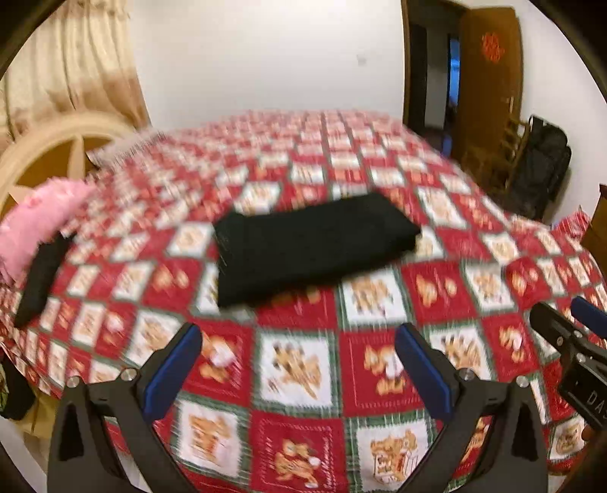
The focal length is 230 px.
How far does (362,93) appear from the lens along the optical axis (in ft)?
5.377

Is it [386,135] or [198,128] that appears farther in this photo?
[198,128]

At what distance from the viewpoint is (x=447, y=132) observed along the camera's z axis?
2.776 meters

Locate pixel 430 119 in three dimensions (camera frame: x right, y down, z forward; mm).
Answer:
(2079, -2161, 2694)

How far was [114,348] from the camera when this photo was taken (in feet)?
0.716

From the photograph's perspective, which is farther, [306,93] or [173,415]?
[306,93]

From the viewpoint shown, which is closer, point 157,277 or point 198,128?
point 157,277

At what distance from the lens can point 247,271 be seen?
0.269 metres

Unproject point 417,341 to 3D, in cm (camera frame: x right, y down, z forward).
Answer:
(5.1, 3.5, 8.5)

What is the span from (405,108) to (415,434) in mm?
2421

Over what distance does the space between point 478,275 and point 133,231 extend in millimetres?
634

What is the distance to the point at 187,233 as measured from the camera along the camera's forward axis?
371 mm

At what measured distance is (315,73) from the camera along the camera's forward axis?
4.965 ft

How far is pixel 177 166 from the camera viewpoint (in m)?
0.665

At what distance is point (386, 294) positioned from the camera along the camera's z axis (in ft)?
0.838

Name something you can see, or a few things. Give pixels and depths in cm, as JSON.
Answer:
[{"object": "folded pants", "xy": [315, 247], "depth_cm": 28.8}]

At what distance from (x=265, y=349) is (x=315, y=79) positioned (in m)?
2.117

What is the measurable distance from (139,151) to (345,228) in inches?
52.37
